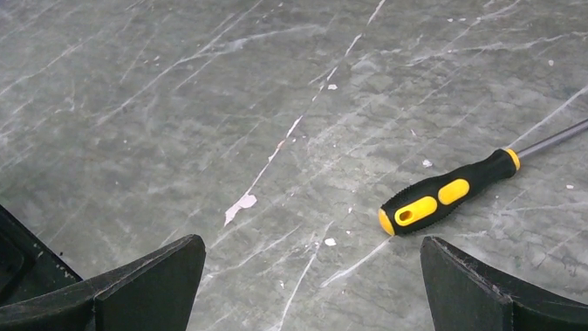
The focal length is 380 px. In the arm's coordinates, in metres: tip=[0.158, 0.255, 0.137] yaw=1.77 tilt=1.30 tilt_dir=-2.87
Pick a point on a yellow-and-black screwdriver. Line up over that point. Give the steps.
Yellow-and-black screwdriver: pixel (427, 201)
Where the gripper would land: (365, 298)
Gap right in the image ≈ 0.048 m
Gap up in the image ≈ 0.056 m
Image right, in the arm's axes = (cos(yaw), sin(yaw)) = (cos(1.77), sin(1.77)) = (-0.198, 0.980)
Image up, in the arm's axes = (-sin(yaw), cos(yaw)) = (-0.980, -0.198)
Move = gap right × image right + gap up × image up = 0.048 × (-0.198, 0.980) + 0.056 × (-0.980, -0.198) = (-0.064, 0.036) m
Target = tip + move = (0.158, 0.255) + (-0.064, 0.036) = (0.094, 0.291) m
Distance to move = √((-0.064)² + 0.036²) = 0.073 m
Lined up to begin with (within 0.02 m)? 0.073 ≥ 0.02, so no
